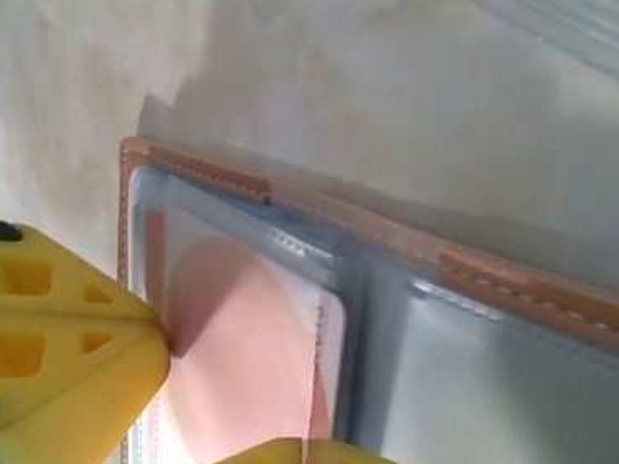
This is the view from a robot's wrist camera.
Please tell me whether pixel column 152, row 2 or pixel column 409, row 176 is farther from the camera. It's pixel column 152, row 2.
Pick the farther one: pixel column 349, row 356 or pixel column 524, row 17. I'd go with pixel column 349, row 356.
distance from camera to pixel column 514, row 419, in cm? The depth is 8.6 cm.
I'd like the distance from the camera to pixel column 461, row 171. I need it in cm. 8.9 cm from the camera.
